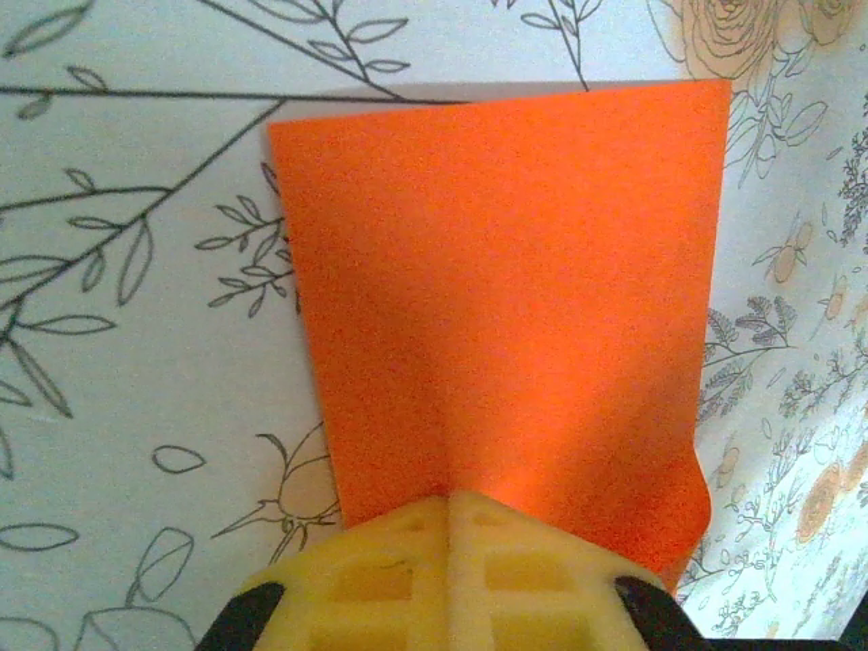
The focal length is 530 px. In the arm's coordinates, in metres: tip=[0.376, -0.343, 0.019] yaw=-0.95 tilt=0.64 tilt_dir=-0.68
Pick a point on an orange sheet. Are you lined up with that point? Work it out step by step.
Orange sheet: pixel (502, 258)
Spot straight below the gripper: (447, 518)
Error right in the picture ≈ 0.010 m
Error up in the picture ≈ 0.046 m
Picture right, in the arm's axes = (cos(yaw), sin(yaw)) = (cos(-0.95), sin(-0.95)) = (0.582, -0.813)
Picture up, in the arm's axes = (-sin(yaw), cos(yaw)) = (0.813, 0.582)
Move = error right · picture right + error up · picture up = 0.010 · (0.582, -0.813) + 0.046 · (0.813, 0.582) = (0.043, 0.019) m
New position = tip + move = (0.376, -0.343) + (0.043, 0.019) = (0.419, -0.324) m
Length of the move = √(0.043² + 0.019²) = 0.047 m
Lined up (within 0.02 m)? 0.047 ≥ 0.02, so no
